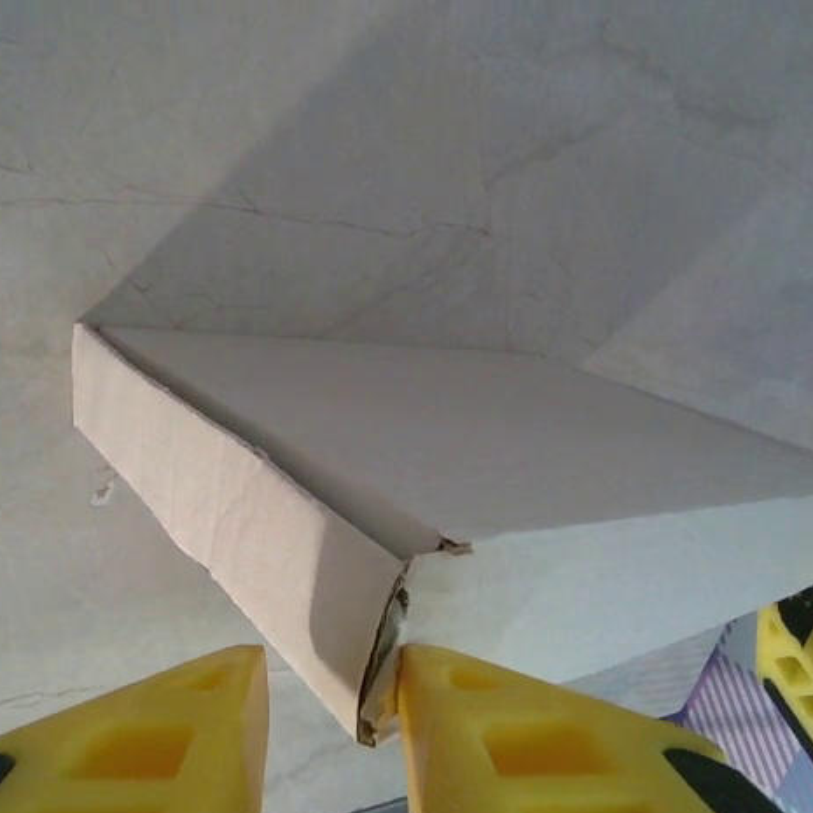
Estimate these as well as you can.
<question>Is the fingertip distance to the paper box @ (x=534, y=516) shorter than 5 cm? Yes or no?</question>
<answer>Yes</answer>
